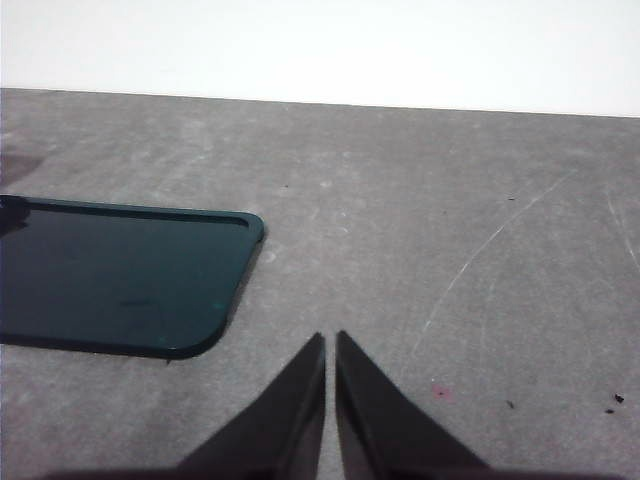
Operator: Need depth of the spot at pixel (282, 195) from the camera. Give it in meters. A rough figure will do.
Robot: 0.45 meters.
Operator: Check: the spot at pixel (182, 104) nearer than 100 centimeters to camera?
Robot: Yes.
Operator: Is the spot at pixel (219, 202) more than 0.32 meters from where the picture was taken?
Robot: Yes.
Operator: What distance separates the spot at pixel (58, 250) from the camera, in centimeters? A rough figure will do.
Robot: 35 centimeters.
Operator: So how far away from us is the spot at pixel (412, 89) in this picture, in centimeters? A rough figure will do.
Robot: 68 centimeters.
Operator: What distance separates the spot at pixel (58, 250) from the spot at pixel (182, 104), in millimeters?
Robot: 392 millimeters.
